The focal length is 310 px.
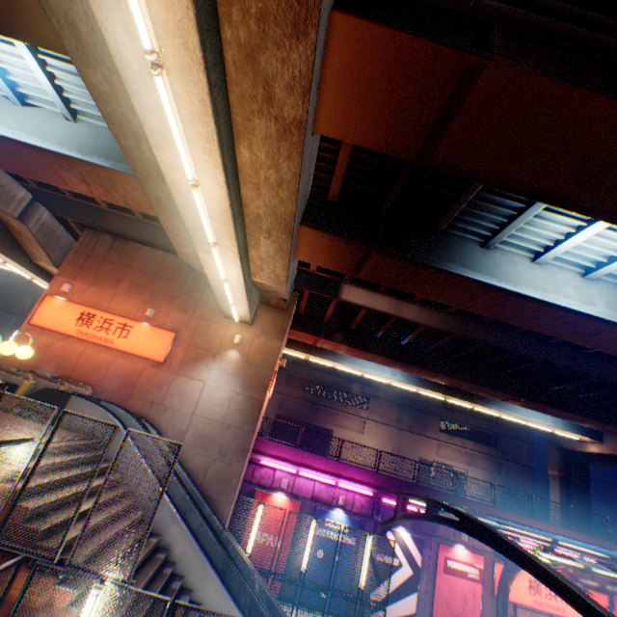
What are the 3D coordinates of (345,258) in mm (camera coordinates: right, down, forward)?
(1282, -1715, 10656)

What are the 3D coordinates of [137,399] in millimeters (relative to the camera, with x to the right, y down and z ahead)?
(-7987, 4252, 14398)

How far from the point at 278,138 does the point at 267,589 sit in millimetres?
15715

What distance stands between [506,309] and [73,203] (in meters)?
22.2

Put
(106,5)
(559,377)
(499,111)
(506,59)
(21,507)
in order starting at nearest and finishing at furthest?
1. (106,5)
2. (506,59)
3. (499,111)
4. (21,507)
5. (559,377)

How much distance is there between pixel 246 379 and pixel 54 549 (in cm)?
966

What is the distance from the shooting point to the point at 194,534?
9.59 meters

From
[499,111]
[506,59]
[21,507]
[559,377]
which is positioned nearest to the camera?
[506,59]

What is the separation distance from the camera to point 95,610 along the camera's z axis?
5.27 metres

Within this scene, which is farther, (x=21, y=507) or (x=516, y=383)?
(x=516, y=383)

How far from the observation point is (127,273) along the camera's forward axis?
53.9ft

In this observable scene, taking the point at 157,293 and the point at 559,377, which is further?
the point at 559,377

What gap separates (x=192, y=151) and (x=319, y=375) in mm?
36838

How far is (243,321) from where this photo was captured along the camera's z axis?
15.9m

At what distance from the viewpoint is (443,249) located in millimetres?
9969

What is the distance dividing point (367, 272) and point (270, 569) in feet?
42.5

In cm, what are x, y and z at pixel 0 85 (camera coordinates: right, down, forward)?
(-931, -675, 933)

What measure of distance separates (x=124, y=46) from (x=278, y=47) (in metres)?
2.19

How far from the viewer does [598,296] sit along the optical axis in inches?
396

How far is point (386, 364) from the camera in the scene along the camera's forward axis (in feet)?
71.3

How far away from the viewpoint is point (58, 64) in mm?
8562

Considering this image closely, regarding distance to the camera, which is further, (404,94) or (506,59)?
(404,94)

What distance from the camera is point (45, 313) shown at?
15.0 meters
